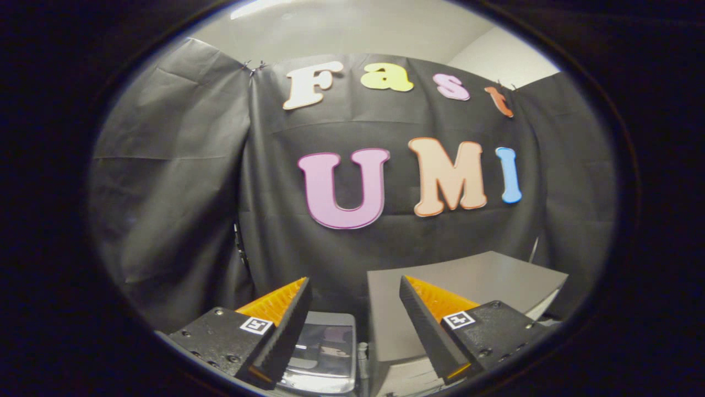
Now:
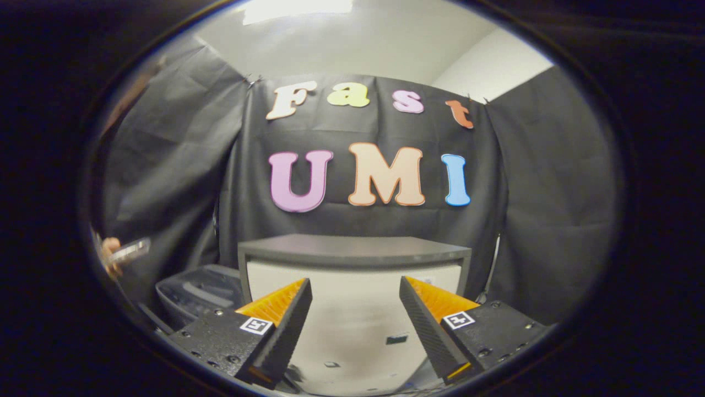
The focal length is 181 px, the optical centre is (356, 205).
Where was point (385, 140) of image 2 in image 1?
[442, 133]
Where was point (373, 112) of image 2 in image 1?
[422, 99]
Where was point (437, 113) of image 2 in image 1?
[481, 100]
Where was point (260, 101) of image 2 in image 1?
[269, 89]
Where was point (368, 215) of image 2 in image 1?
[432, 225]
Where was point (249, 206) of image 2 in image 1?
[283, 228]
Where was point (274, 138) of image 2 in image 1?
[300, 134]
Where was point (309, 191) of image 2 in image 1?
[362, 202]
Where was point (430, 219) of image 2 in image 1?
[488, 222]
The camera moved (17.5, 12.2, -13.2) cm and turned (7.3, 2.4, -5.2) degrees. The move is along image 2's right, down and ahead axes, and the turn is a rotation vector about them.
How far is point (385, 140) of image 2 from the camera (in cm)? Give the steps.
Match in image 1: (442, 133)
Lens distortion: too large to triangulate
Estimated depth: about 69.1 cm
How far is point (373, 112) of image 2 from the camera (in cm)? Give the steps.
Match in image 1: (422, 99)
Lens distortion: too large to triangulate
Estimated depth: about 72.5 cm
